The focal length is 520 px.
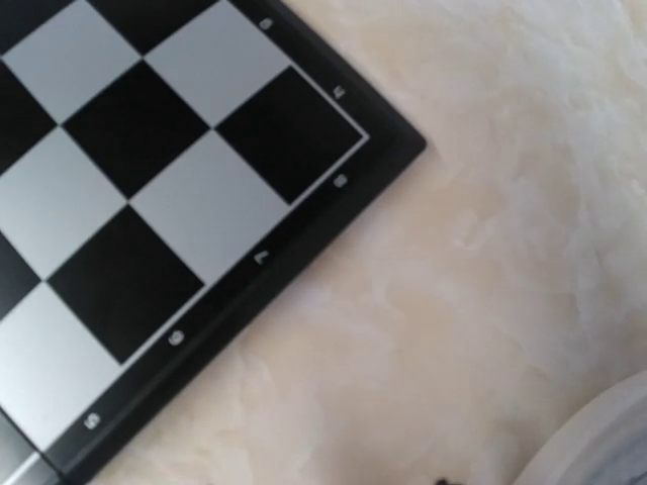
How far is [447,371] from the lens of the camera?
15.9 cm

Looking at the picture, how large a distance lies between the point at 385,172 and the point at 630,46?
0.473 ft

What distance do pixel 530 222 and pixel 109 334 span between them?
0.141 meters

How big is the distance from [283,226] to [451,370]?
7.1cm

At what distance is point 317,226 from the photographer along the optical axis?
0.144 metres

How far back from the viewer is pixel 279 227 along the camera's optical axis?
142 millimetres

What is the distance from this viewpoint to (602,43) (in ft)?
0.645

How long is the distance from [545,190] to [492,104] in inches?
1.45

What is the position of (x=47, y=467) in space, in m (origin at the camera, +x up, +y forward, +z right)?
(-0.059, 0.120, -0.072)

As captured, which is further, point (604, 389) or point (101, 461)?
point (604, 389)

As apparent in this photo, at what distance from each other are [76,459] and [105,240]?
0.059 metres

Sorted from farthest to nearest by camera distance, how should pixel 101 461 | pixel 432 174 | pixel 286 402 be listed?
pixel 432 174, pixel 286 402, pixel 101 461

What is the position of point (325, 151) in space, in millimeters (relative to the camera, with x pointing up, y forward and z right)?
(27, 149, 2)

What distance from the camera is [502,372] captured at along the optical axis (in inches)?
6.39

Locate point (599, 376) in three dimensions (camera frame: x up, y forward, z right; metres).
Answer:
(-0.048, 0.168, 0.101)

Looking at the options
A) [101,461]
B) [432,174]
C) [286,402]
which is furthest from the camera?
[432,174]

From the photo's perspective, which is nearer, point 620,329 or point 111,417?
point 111,417

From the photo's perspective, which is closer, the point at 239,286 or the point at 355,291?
the point at 239,286

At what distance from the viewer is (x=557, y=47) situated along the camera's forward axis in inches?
7.53

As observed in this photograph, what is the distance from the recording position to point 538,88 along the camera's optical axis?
7.30 inches

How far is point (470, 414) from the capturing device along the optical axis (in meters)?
0.158

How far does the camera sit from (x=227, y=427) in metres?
0.145
